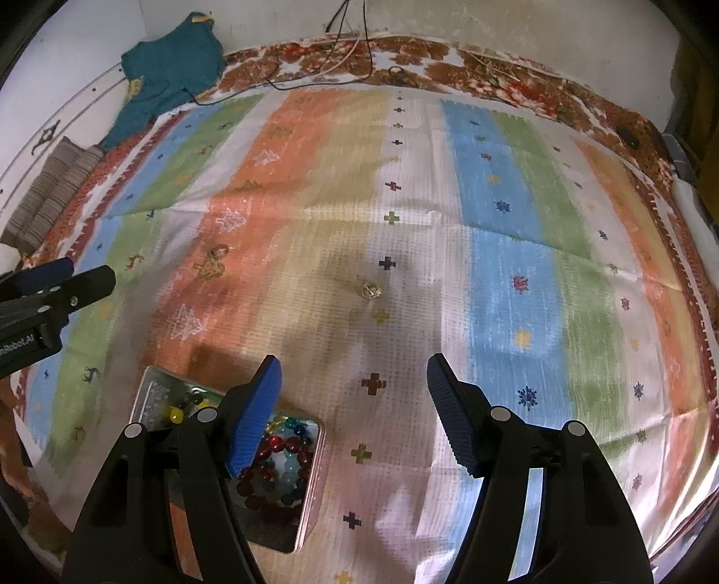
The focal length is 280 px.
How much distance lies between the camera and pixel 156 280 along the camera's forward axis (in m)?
0.26

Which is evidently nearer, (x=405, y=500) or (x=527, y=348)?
(x=405, y=500)

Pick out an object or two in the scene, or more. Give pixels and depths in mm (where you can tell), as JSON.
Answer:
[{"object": "small ring", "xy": [219, 253]}, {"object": "open metal tin", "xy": [148, 382], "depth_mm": 153}]

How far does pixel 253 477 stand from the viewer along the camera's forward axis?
0.558ft

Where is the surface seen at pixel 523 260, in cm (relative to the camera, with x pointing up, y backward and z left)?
(3.6, -26.2, -17.9)

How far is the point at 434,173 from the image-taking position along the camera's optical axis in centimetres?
33.0

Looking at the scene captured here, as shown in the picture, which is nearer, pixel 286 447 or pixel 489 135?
pixel 286 447

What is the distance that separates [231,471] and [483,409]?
3.08 inches

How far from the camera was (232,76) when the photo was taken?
1.850ft

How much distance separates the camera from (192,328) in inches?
9.25

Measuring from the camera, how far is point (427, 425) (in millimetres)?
190

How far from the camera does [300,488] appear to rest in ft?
0.55

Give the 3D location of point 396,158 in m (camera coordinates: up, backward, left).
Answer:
(0.184, -0.344, -0.052)

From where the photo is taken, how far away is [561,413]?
188 millimetres

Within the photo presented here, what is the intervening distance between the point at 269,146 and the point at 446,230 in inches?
11.79

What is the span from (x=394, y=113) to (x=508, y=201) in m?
0.26

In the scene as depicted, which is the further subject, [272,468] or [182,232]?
[182,232]

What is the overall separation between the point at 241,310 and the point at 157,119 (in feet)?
2.35
